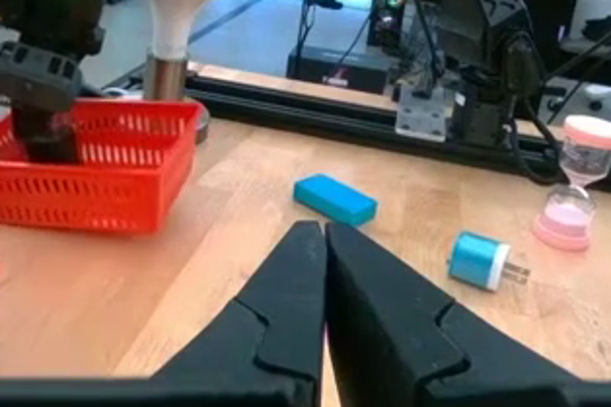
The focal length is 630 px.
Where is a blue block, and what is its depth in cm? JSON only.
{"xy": [323, 193], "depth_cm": 50.5}
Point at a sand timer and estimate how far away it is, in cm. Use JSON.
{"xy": [596, 137], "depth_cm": 46.2}
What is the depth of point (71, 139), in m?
0.473
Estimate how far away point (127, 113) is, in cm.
51.5
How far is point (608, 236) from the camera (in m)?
0.522
